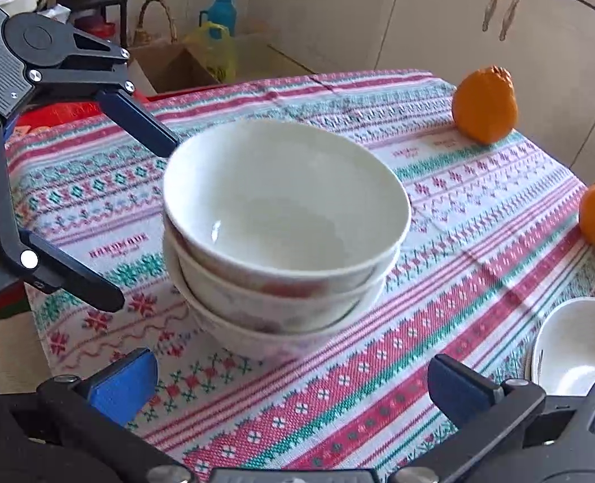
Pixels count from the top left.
pixel (192,300) vs pixel (127,291), which is further away
Tell me briefly.
=> Out of pixel (192,300) and pixel (127,291), the one further from the camera is pixel (127,291).
I need to know which of pixel (266,193) and pixel (298,348) is farther from the camera. Tell me briefly.
=> Checking pixel (266,193) against pixel (298,348), the farther from the camera turns out to be pixel (266,193).
Does pixel (218,141) appear closer to the camera than pixel (572,145) in this picture? Write 1 for yes and 0 for no.
=> 1
What's the camera depth reading for pixel (355,382) (mm)? Tell me briefly.
=> Looking through the camera, pixel (355,382) is about 218 millimetres away.
